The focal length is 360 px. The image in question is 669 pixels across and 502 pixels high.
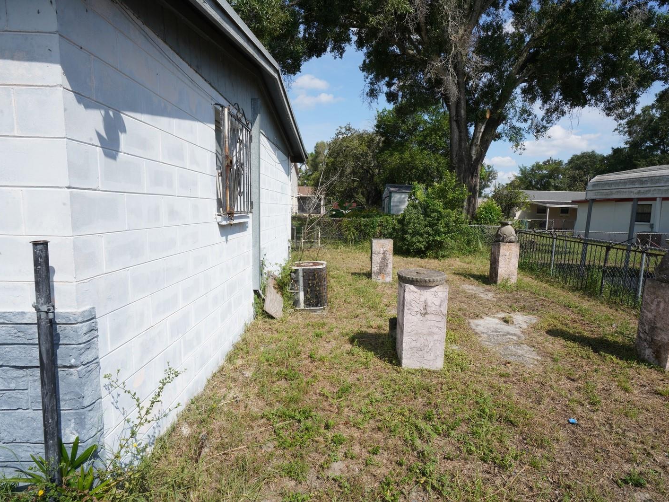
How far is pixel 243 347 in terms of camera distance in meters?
4.40

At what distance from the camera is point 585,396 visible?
352 centimetres

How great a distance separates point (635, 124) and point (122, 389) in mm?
43338

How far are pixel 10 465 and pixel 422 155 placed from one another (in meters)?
28.0

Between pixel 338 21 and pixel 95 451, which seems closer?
pixel 95 451

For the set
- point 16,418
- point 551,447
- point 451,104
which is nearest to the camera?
point 16,418

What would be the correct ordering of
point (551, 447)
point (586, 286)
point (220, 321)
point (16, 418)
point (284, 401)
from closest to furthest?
point (16, 418) < point (551, 447) < point (284, 401) < point (220, 321) < point (586, 286)

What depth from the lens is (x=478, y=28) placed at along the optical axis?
14121 millimetres

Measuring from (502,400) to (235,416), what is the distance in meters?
2.49

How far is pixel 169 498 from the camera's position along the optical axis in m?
2.11

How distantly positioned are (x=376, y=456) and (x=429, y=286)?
176 cm

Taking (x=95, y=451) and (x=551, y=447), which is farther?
(x=551, y=447)

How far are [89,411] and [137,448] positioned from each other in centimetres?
50

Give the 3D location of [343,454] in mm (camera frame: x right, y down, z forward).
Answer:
(73, 1527, 2663)

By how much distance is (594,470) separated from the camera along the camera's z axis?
8.24ft

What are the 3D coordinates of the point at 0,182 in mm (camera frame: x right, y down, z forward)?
(-1525, -311, 1703)

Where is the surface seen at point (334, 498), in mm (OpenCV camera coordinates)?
(4, 1568, 2252)

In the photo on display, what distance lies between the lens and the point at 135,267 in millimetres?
2268

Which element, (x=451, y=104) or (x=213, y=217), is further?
(x=451, y=104)

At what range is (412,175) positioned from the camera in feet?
91.3

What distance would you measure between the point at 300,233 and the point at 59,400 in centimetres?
1553

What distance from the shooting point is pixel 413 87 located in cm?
1542

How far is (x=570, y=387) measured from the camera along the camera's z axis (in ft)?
12.1
